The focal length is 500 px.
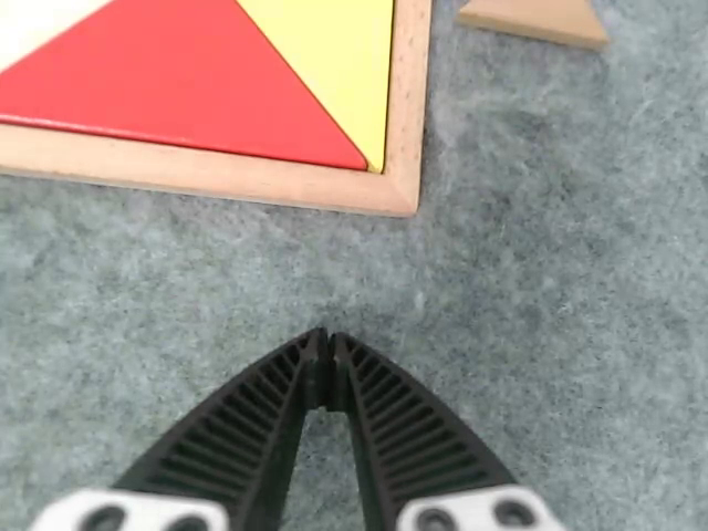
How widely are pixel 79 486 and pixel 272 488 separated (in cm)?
6.6

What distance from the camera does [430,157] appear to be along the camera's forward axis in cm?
14.6

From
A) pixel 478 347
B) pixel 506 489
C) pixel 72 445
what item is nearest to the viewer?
pixel 506 489

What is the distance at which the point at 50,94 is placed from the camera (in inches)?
4.61

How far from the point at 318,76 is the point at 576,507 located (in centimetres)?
14.4

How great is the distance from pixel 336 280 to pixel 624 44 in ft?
0.400

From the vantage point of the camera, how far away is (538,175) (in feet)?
0.502

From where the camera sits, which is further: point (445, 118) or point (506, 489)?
point (445, 118)

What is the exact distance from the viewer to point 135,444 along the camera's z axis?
0.126 meters

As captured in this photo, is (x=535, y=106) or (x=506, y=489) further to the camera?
(x=535, y=106)

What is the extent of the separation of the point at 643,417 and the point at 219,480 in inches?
5.22

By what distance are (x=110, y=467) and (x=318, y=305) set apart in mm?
65

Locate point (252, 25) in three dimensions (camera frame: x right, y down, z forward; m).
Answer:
(-0.028, -0.061, 0.128)

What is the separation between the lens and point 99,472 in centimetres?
12.4

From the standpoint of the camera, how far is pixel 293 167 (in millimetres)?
129

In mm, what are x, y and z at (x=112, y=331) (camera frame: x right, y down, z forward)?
(-63, 16, 127)

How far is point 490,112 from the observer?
0.151 m

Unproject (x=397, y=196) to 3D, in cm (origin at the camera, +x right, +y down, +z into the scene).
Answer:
(0.9, -1.9, 13.5)

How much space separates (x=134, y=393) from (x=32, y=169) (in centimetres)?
5.9

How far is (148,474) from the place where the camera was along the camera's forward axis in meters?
0.080

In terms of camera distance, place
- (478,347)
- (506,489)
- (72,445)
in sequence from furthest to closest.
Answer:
(478,347), (72,445), (506,489)

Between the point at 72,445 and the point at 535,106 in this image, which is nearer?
the point at 72,445

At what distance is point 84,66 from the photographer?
119 millimetres
